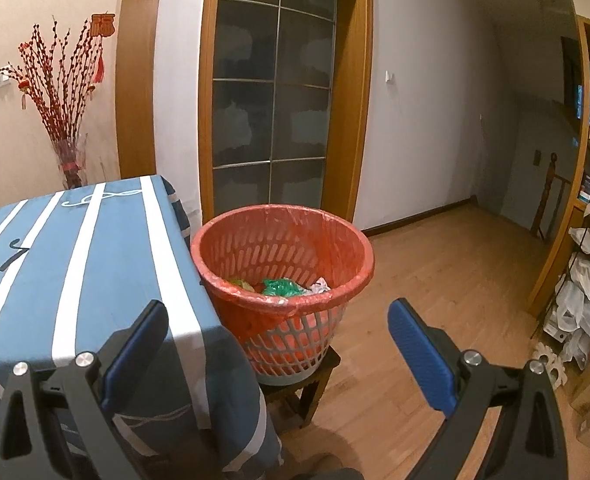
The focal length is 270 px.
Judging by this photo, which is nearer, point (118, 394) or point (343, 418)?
point (118, 394)

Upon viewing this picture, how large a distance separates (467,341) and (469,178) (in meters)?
2.638

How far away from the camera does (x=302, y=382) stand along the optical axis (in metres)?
0.480

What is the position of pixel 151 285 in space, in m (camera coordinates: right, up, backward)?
(-0.165, -0.054, -0.276)

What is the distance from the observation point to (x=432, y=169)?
7.485ft

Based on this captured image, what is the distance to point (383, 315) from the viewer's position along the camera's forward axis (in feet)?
4.355

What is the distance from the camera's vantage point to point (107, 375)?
0.193ft

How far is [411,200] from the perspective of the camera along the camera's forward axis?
89.59 inches

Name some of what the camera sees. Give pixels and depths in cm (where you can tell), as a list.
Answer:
- red basket [350, 245]: 46.6 cm
- small dark stool [309, 385]

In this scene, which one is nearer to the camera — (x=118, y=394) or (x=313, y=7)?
(x=118, y=394)

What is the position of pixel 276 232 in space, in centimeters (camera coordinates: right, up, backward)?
(-3.7, 1.6, -54.5)

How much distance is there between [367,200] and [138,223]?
173.6 centimetres

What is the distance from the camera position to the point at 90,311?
0.219 metres

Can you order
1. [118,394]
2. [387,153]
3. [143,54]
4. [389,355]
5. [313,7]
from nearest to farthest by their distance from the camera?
[118,394] < [143,54] < [389,355] < [313,7] < [387,153]

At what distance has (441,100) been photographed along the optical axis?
1.946 meters

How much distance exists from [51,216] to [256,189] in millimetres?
1358

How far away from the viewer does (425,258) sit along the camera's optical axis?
1870 millimetres

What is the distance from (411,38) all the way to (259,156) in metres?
1.517
